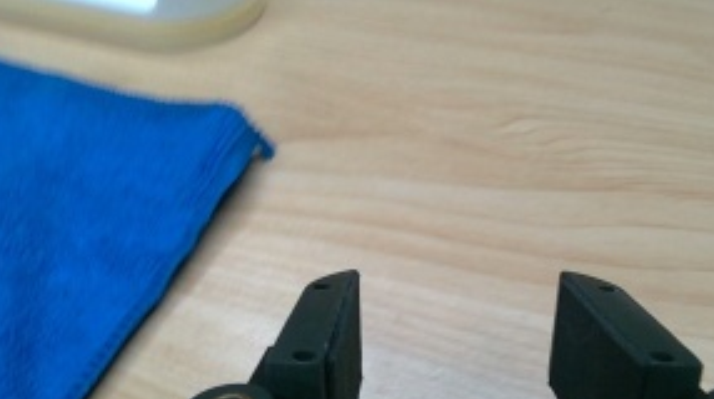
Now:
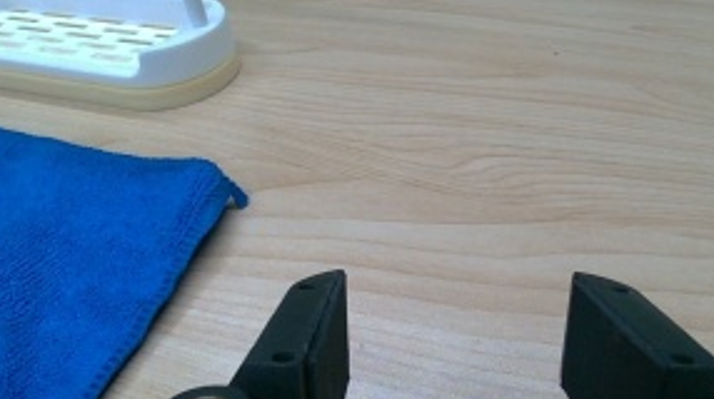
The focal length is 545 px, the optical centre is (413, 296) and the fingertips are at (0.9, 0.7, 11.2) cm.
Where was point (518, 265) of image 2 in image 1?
[566, 236]
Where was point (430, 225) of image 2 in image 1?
[472, 189]
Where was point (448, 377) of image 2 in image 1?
[493, 355]
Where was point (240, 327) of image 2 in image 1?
[267, 289]
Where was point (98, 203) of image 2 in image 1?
[112, 147]
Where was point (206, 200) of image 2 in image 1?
[230, 151]
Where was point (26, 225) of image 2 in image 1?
[33, 168]
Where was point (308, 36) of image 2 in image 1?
out of view
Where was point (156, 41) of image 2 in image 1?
out of view
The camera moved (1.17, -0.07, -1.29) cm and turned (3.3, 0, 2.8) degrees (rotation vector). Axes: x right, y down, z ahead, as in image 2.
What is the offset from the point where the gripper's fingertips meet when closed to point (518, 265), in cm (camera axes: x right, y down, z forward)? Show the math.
Match in image 1: (566, 236)
Lens distortion: small
Corrected for the turn = (566, 236) rotated by (-3.3, 0, -2.8) degrees = (563, 260)
Disparity in x = 563 - 518 = 45 px
Pixels from centre = 563 - 413 = 150 px
Depth = (focal length × move right - pixels from centre × move ahead) / disparity = (545 × 1.17 - 150 × (-1.29)) / 45 = (637.65 - (-193.5)) / 45 = 831.15 / 45 = 18.5 cm
Right of the camera = (x - centre x) × depth / focal length = (518 - 413) × 18.5 / 545 = 3.6 cm
Down from the camera = (y - centre y) × depth / focal length = (265 - 296) × 18.5 / 545 = -1.1 cm
Offset = (right, down, depth) - fingertips = (3.6, -1.1, 18.5) - (0.9, 0.7, 11.2) = (2.7, -1.8, 7.3) cm
Between the fingers? no
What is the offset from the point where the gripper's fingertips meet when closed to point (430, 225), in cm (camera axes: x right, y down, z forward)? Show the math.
Match in image 1: (472, 189)
Lens distortion: small
Corrected for the turn = (472, 189) rotated by (-3.3, 0, -2.8) degrees = (467, 219)
Disparity in x = 467 - 430 = 37 px
Pixels from centre = 467 - 413 = 54 px
Depth = (focal length × move right - pixels from centre × move ahead) / disparity = (545 × 1.17 - 54 × (-1.29)) / 37 = (637.65 - (-69.66)) / 37 = 707.31 / 37 = 19.1 cm
Right of the camera = (x - centre x) × depth / focal length = (430 - 413) × 19.1 / 545 = 0.6 cm
Down from the camera = (y - centre y) × depth / focal length = (225 - 296) × 19.1 / 545 = -2.5 cm
Offset = (right, down, depth) - fingertips = (0.6, -2.5, 19.1) - (0.9, 0.7, 11.2) = (-0.3, -3.2, 7.9) cm
Between the fingers? no
